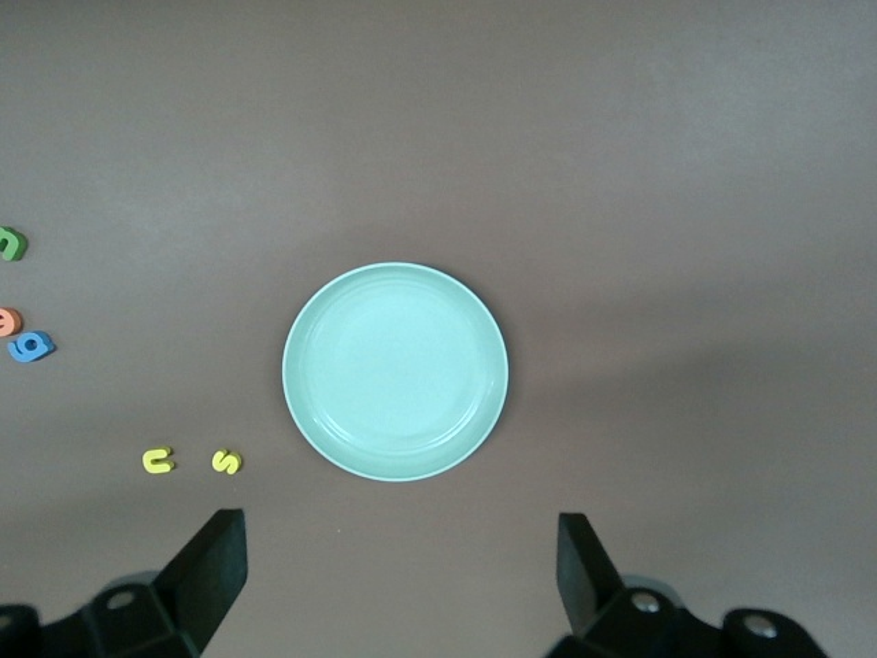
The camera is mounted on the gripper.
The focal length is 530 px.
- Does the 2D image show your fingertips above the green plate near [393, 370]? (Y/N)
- N.
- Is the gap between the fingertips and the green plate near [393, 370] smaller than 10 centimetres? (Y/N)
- N.
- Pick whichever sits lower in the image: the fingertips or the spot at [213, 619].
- The spot at [213, 619].
